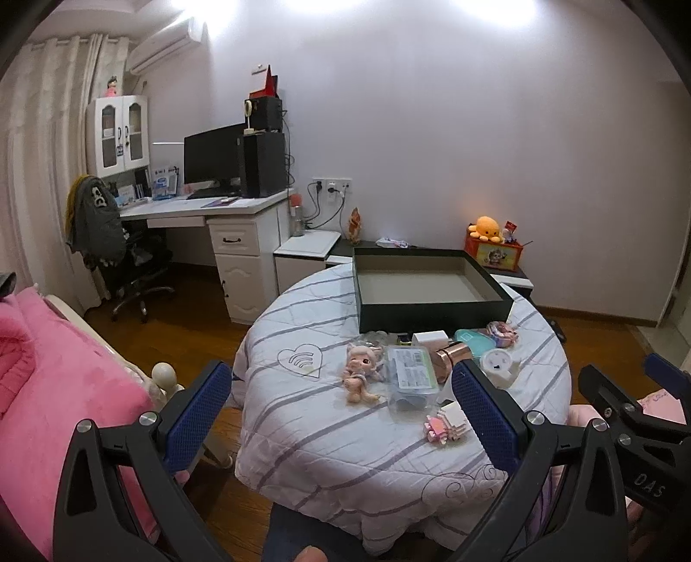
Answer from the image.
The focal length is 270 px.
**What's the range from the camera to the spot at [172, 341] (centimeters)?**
137.6 centimeters

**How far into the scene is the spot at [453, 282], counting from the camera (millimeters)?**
574 millimeters

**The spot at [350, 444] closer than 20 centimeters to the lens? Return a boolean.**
false

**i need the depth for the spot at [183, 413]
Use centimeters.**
6.9 centimeters

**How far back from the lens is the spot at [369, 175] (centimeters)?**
150.6 centimeters

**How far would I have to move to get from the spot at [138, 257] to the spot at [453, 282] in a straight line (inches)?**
73.2 inches

